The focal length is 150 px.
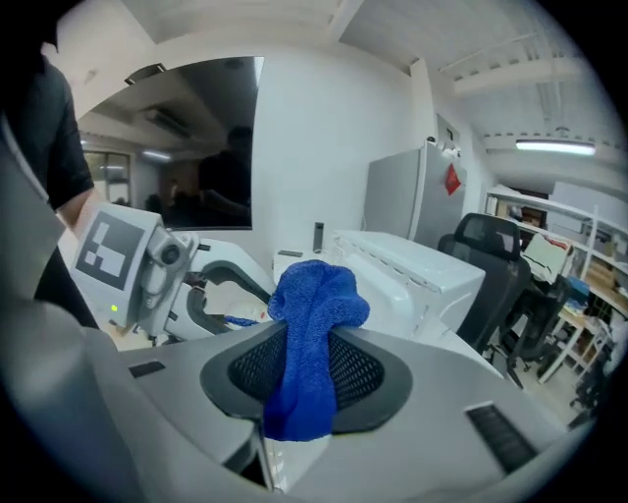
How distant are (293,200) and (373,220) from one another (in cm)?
59.7

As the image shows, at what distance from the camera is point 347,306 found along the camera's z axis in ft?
0.345

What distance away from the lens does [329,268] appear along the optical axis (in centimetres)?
12.3

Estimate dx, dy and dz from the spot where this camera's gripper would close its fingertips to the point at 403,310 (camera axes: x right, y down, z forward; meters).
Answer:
(0.184, 0.064, 0.138)

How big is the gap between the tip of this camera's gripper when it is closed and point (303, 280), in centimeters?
3.0

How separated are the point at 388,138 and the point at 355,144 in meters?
0.334

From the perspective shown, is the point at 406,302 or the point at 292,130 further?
the point at 292,130

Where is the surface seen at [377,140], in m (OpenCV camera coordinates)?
(0.537, -0.879, 0.984)

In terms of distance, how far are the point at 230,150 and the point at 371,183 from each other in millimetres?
977

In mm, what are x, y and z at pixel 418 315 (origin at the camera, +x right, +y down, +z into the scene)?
(196, 120, 222)

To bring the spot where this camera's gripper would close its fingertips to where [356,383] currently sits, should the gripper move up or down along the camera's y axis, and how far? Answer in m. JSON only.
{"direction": "down", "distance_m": 0.025}

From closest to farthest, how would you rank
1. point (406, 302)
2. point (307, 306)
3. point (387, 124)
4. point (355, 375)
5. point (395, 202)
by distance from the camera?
point (355, 375) → point (307, 306) → point (406, 302) → point (395, 202) → point (387, 124)

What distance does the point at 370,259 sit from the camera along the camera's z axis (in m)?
0.367

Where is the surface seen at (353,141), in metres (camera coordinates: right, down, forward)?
(0.325, -0.817, 0.958)

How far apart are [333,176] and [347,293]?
1.079 meters

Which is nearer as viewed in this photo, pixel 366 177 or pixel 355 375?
pixel 355 375

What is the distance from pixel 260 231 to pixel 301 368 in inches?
40.23

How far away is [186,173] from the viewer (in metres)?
0.406

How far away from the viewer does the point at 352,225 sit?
1.180 m

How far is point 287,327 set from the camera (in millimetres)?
99

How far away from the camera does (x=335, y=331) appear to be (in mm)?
91

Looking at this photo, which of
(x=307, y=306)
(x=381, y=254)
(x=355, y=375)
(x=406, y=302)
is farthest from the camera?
(x=381, y=254)

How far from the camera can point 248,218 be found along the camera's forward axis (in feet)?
1.681

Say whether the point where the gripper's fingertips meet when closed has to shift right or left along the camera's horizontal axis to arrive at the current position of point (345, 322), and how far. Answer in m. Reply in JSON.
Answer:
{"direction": "right", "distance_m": 0.032}

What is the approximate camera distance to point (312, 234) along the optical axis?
44.29 inches

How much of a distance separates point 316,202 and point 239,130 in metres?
0.721

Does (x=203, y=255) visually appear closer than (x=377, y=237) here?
Yes
